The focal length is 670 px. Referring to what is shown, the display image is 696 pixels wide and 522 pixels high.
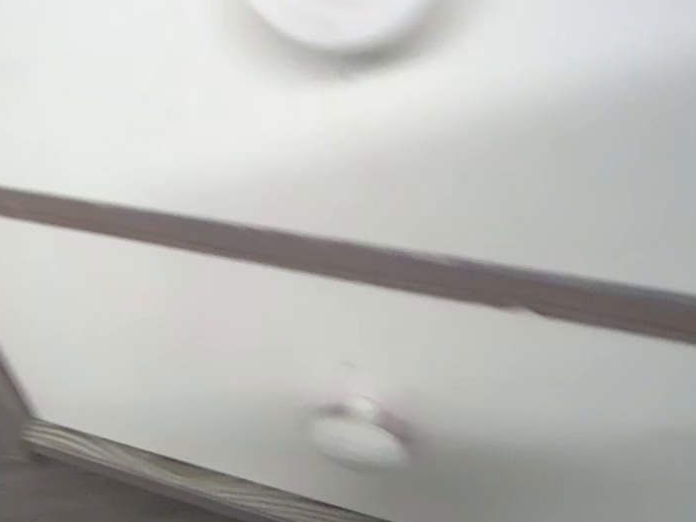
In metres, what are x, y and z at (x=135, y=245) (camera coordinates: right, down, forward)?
(-0.056, -0.004, 0.169)

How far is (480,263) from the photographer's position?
0.461 ft

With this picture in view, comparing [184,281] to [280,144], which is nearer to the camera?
[280,144]

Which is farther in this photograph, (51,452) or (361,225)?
(51,452)

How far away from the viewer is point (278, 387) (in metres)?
0.203

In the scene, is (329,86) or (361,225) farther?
(361,225)

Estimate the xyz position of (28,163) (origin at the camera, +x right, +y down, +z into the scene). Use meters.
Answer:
(-0.079, -0.022, 0.153)

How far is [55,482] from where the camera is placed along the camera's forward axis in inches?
11.38

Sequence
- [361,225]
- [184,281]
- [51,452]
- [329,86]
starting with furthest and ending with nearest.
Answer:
[51,452] → [184,281] → [361,225] → [329,86]

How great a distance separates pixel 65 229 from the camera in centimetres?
17.1

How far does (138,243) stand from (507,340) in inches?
3.62

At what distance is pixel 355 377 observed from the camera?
0.187 m

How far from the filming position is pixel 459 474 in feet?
0.688

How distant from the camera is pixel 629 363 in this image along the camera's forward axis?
0.507ft

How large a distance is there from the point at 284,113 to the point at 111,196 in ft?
0.181

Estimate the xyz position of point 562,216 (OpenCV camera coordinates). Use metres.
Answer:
(0.036, -0.007, 0.128)

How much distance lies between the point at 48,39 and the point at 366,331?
9.7 cm

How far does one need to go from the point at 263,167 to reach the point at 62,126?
48mm

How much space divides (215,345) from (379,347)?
0.051m

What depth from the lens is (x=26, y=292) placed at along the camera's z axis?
0.201 meters

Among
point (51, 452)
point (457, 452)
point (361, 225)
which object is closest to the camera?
point (361, 225)

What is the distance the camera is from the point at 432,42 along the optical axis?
10.9cm

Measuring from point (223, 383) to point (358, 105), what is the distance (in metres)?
0.116
